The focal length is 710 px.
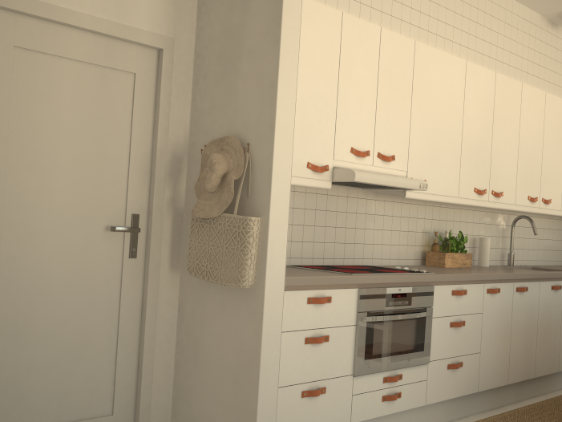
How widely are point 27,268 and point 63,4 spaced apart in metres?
1.13

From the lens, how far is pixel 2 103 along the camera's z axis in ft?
9.51

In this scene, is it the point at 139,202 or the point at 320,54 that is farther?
the point at 320,54

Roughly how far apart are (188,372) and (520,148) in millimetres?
3181

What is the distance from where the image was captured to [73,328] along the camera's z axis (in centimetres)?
317

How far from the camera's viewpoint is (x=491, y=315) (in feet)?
15.2

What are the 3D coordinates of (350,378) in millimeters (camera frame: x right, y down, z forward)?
(355, 851, 3620)

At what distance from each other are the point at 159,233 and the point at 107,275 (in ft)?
1.05

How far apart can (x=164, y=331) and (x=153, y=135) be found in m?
0.95

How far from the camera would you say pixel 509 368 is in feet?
15.9

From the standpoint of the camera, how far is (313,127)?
12.1 ft

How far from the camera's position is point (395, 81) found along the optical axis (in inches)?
165

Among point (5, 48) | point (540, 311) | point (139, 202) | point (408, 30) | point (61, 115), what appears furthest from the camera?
point (540, 311)

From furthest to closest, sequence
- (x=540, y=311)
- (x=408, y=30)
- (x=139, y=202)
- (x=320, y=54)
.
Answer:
1. (x=540, y=311)
2. (x=408, y=30)
3. (x=320, y=54)
4. (x=139, y=202)

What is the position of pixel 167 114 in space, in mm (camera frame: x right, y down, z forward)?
(-549, -466, 3429)

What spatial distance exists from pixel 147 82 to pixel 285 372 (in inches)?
59.6

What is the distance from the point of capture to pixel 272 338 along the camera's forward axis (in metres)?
3.14

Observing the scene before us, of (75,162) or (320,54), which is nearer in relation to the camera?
(75,162)

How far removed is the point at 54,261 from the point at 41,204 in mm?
255

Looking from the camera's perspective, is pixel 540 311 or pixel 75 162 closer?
pixel 75 162

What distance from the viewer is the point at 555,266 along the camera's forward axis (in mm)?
6278

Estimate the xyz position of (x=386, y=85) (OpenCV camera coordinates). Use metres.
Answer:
(0.61, -0.73, 4.12)

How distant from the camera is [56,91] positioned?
3070 mm
